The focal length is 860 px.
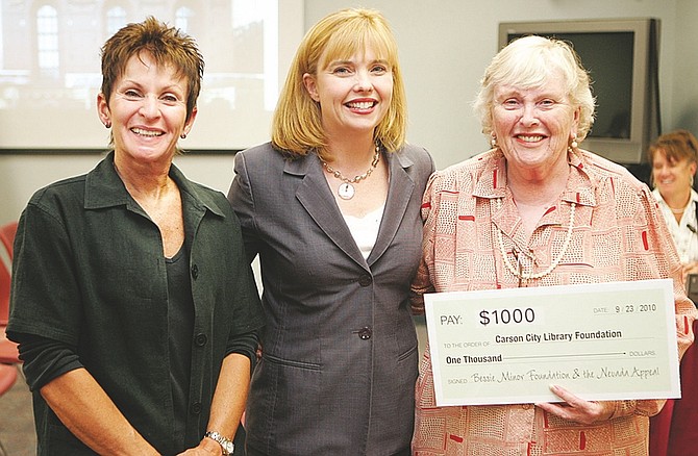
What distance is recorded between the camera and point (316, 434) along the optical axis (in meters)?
2.18

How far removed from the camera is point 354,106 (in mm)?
2227

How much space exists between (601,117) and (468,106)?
1095mm

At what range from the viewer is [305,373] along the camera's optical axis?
85.5 inches

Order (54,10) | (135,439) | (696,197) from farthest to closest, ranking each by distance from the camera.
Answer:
1. (54,10)
2. (696,197)
3. (135,439)

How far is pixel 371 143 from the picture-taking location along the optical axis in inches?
92.6

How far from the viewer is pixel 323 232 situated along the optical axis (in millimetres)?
2184

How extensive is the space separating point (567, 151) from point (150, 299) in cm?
110

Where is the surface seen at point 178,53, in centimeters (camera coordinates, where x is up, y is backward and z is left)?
(39, -189, 38)

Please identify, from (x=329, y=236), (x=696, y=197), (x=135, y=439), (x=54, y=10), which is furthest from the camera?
(x=54, y=10)

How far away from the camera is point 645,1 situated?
21.2 ft

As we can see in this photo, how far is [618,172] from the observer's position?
7.05 ft

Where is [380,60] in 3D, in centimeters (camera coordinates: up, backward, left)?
(44, -224, -8)

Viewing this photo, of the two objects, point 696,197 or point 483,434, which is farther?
point 696,197

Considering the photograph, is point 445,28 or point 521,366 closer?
point 521,366

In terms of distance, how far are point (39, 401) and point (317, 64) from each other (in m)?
1.09

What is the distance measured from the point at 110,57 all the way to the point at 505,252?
3.35ft

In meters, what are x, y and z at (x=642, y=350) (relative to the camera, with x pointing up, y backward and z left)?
(-0.28, -1.98, -0.68)

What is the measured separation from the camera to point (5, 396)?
17.4ft

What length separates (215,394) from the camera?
1979 millimetres

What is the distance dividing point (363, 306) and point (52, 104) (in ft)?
14.6

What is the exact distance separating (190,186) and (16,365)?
2.42m
